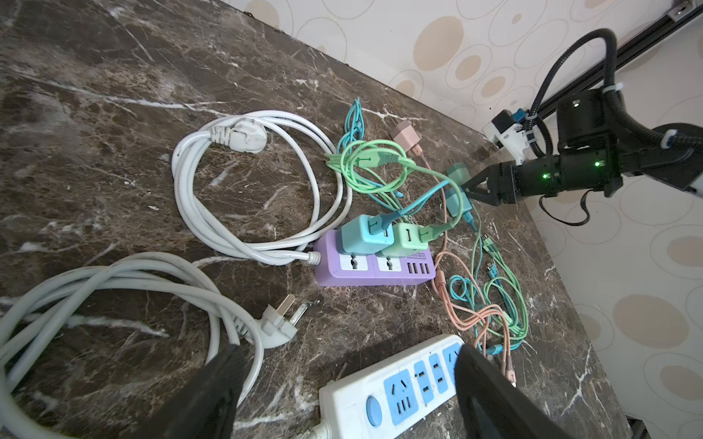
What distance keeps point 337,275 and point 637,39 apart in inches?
34.20

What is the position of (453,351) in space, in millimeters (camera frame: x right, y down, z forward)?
(122, 143, 284)

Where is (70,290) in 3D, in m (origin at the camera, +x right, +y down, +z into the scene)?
(-0.173, 0.042, 0.153)

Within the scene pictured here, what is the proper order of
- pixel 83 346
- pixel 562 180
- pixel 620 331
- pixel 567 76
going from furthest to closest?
1. pixel 567 76
2. pixel 620 331
3. pixel 562 180
4. pixel 83 346

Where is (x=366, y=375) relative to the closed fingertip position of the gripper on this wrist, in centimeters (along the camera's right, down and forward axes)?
(1.7, 8.1, 12.7)

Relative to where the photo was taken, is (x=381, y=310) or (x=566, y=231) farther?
(x=566, y=231)

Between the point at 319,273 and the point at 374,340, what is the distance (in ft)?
0.306

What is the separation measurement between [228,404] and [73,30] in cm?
34.5

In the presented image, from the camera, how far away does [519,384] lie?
1.213 ft

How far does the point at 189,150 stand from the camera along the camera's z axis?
0.748 ft

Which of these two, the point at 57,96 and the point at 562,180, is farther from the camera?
the point at 562,180

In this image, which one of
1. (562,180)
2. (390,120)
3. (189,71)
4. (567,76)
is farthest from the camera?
(567,76)

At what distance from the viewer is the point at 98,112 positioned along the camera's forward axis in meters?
0.214

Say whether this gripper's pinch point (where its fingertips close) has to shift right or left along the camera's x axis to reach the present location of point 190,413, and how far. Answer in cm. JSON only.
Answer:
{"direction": "left", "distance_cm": 4.0}

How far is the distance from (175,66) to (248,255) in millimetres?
222

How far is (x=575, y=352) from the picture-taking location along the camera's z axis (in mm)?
501

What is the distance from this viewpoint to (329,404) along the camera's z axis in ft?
0.654

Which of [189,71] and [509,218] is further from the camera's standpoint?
[509,218]

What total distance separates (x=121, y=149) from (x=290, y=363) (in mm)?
227

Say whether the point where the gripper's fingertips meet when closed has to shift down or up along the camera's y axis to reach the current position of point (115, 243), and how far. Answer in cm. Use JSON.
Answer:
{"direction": "up", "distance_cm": 3.4}

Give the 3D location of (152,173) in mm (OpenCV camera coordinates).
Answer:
(-173, -38, 218)

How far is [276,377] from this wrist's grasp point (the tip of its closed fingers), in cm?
14.7

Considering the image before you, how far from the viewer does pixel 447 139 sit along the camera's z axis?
22.80 inches

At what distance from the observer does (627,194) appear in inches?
22.86

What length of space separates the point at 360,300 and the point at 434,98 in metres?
0.562

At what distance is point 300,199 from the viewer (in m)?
0.292

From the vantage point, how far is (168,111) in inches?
9.80
